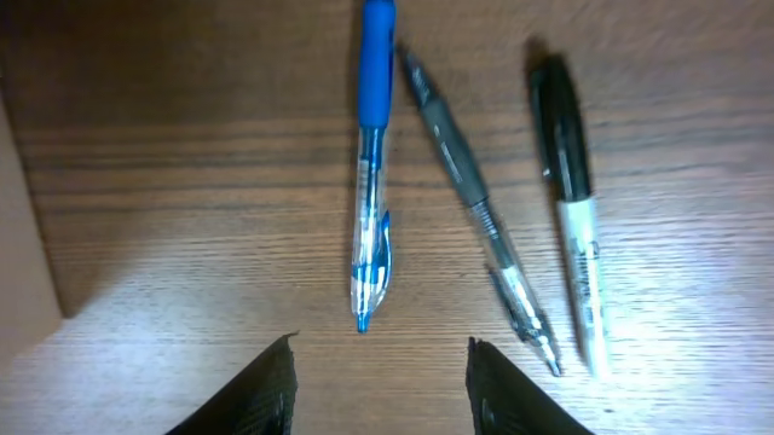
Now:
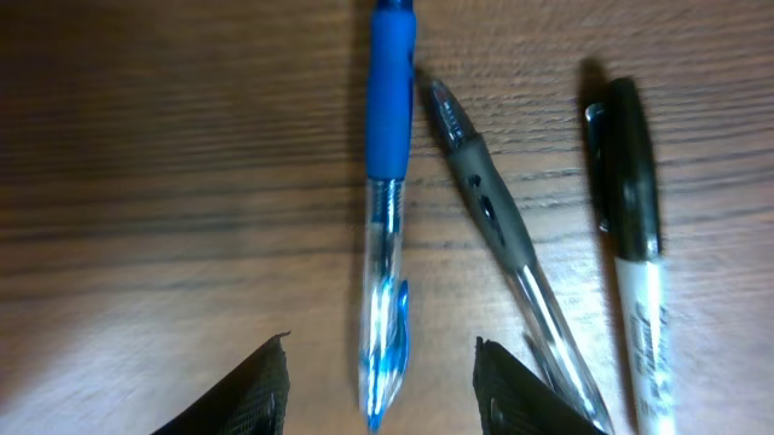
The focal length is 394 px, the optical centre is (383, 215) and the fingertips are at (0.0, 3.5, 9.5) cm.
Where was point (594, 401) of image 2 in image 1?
[540, 321]
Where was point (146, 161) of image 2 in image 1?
[203, 112]
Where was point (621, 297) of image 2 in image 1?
[562, 234]
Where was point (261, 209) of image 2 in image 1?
[283, 151]
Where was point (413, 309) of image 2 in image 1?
[394, 236]
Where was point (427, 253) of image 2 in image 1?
[405, 190]
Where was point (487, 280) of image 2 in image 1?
[454, 216]
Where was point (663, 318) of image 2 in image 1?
[595, 250]
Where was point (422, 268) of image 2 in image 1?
[401, 203]
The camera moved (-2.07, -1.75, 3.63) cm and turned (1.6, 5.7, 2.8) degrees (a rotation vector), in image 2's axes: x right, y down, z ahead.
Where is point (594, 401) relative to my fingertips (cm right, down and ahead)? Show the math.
Same point in image 1: (540, 321)
Lens distortion: small
Corrected for the turn = (540, 321) rotated by (-1.6, -5.7, -2.8) degrees = (502, 322)
Parallax in x = 502 − 594 = -92 px
Pixels from centre = 502 − 383 = 119 px
Depth = (focal length × move right − pixels from centre × move ahead) ÷ parallax = (394 × (-2.07) − 119 × 3.63) ÷ (-92) = (-815.58 − 431.97) ÷ (-92) = -1247.55 ÷ (-92) = 13.6 cm
Right of the camera = (x − centre x) × depth ÷ focal length = (594 − 383) × 13.6 ÷ 394 = 7.3 cm
Down from the camera = (y − centre y) × depth ÷ focal length = (401 − 215) × 13.6 ÷ 394 = 6.4 cm
From the fingertips = (right, down, depth) − fingertips = (7.3, 6.4, 13.6) − (0.0, 3.5, 9.5) = (7.3, 2.9, 4.1) cm
Between the fingers? no
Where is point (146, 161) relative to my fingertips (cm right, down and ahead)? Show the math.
Same point in image 1: (203, 112)
Lens distortion: small
Corrected for the turn = (203, 112) rotated by (-1.6, -5.7, -2.8) degrees = (150, 129)
Parallax in y = 129 − 161 = -32 px
Pixels from centre = 129 − 215 = -86 px
Depth = (focal length × move down − pixels from centre × move ahead) ÷ parallax = (394 × (-1.75) − (-86) × 3.63) ÷ (-32) = (-689.5 − (-312.18)) ÷ (-32) = -377.32 ÷ (-32) = 11.8 cm
Right of the camera = (x − centre x) × depth ÷ focal length = (146 − 383) × 11.8 ÷ 394 = -7.1 cm
Down from the camera = (y − centre y) × depth ÷ focal length = (161 − 215) × 11.8 ÷ 394 = -1.6 cm
From the fingertips = (right, down, depth) − fingertips = (-7.1, -1.6, 11.8) − (0.0, 3.5, 9.5) = (-7.1, -5.1, 2.3) cm
Between the fingers? no
